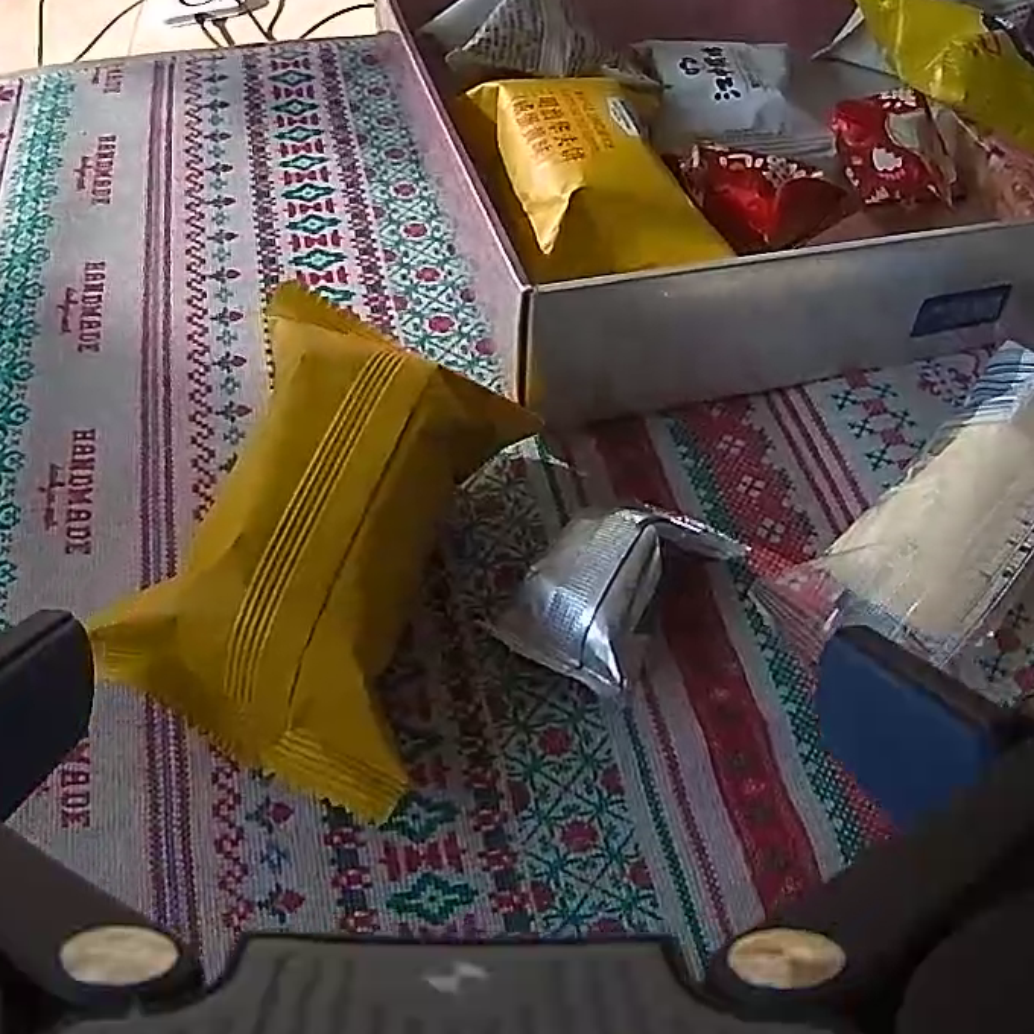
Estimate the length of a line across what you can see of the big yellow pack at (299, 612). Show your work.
Actual span ≈ 9.2 cm
Edge pixels: (224, 750), (435, 365)
Span in pixels = √((435 − 224)² + (750 − 365)²) = 439 px
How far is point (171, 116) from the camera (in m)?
0.39
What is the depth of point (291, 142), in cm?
38.1
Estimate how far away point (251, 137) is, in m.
0.38
